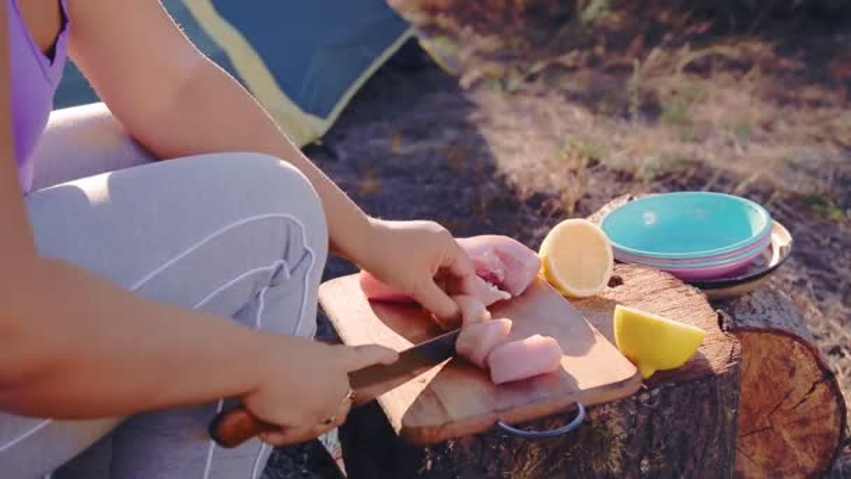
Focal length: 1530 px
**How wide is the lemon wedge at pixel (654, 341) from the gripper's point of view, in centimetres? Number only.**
5.7

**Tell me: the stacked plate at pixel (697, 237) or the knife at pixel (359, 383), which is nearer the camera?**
knife

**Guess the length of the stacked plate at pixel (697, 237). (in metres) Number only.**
0.218

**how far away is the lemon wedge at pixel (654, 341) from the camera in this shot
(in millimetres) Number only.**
1385

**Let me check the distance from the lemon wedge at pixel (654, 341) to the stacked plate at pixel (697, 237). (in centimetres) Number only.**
40.5

